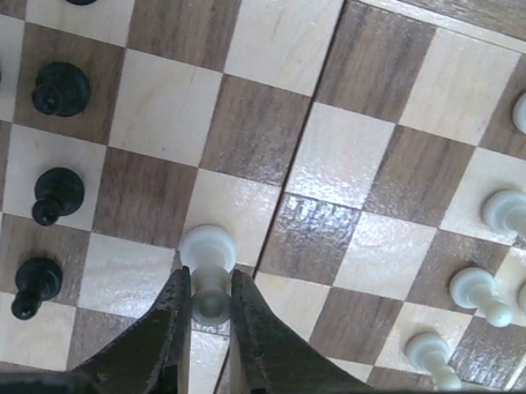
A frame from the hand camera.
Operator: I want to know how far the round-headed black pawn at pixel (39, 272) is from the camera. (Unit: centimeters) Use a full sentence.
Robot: The round-headed black pawn at pixel (39, 272) lies at roughly 17 cm from the camera.
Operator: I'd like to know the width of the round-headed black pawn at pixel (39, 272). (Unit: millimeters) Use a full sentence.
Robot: A grasp on the round-headed black pawn at pixel (39, 272) requires a jaw opening of about 13 mm.
